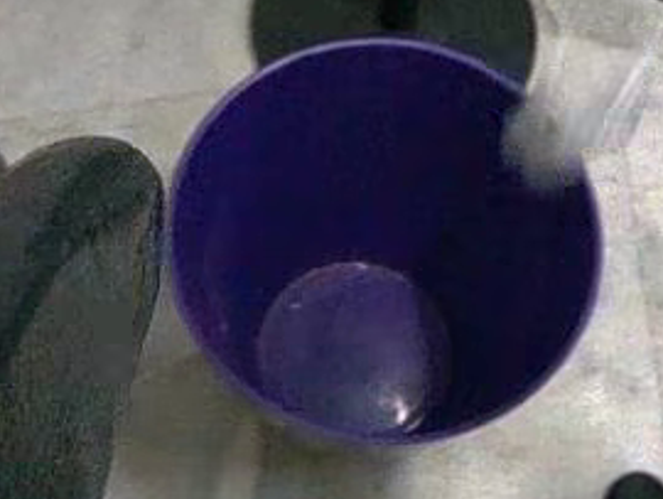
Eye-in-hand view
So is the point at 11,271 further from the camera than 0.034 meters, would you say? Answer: Yes
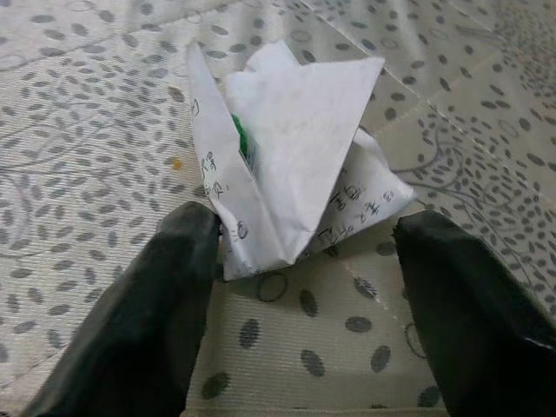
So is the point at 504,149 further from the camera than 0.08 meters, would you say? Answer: Yes
